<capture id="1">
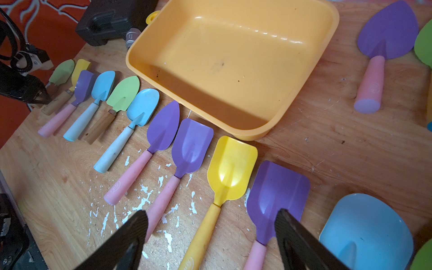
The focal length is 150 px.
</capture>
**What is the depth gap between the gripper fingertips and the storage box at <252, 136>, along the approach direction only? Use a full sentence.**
Depth-wise, along the approach, the storage box at <252, 136> lies in front of the fingers by 0.115 m.

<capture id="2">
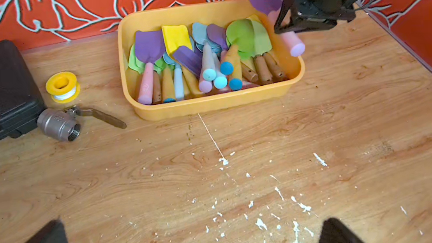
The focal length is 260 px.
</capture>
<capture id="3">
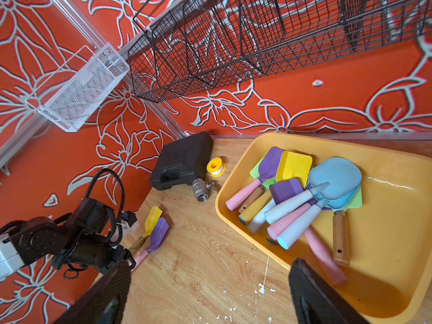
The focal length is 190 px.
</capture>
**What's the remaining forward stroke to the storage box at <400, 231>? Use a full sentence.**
The forward offset of the storage box at <400, 231> from the gripper's fingertips along the gripper's pointing direction is 0.167 m.

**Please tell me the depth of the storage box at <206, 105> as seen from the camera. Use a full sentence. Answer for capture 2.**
The storage box at <206, 105> sits 0.483 m from the camera.

